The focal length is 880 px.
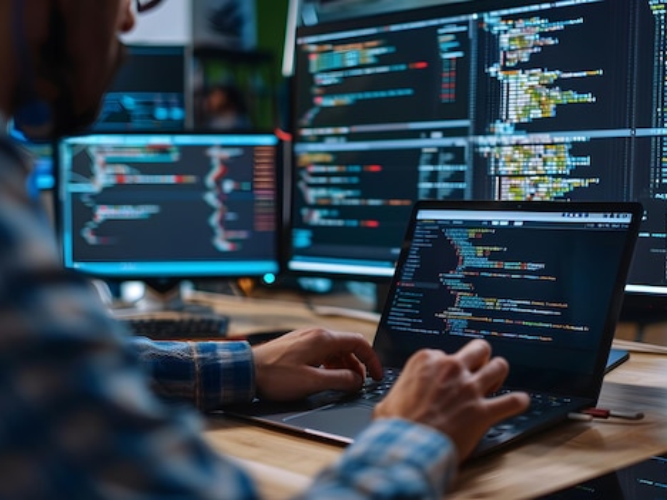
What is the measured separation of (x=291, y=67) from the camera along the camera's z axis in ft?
5.73

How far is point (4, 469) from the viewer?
1.41 ft

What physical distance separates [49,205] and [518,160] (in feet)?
4.02

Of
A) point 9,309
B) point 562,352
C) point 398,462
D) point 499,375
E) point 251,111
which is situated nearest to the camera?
point 9,309

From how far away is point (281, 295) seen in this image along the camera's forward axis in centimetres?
206

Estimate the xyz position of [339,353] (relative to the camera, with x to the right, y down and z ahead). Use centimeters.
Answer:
(1, 13, 106)

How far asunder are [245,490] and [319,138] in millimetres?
1104

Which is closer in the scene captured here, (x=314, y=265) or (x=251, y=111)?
(x=314, y=265)

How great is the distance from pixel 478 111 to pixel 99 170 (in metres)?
0.83

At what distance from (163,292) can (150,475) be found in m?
1.39

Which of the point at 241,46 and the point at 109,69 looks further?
the point at 241,46

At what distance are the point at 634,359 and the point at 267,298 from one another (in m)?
0.99

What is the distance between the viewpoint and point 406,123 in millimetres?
1413

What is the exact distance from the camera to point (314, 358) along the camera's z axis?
103cm

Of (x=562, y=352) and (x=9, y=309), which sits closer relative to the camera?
(x=9, y=309)

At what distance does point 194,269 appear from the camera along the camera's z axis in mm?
1772

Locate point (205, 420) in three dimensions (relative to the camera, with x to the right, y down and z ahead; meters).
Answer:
(-0.14, 0.19, 0.98)

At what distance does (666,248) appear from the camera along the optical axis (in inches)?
44.1

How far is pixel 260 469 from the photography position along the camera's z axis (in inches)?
31.5

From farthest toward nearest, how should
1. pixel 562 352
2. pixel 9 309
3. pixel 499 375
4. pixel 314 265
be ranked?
pixel 314 265 → pixel 562 352 → pixel 499 375 → pixel 9 309

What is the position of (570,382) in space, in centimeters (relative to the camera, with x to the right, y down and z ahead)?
(27, 15, 99)

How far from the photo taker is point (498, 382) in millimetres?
817

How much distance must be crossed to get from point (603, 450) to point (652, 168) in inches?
17.5
